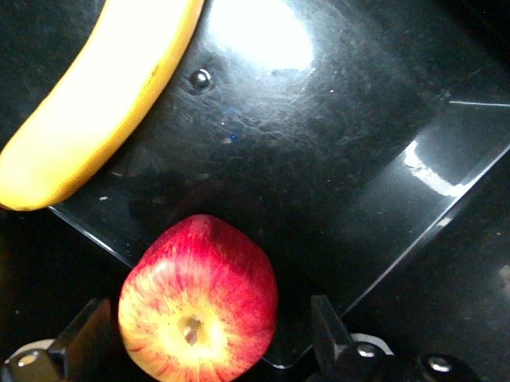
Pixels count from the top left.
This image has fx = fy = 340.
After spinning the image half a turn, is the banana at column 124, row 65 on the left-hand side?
No.

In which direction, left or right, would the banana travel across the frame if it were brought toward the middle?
Right.

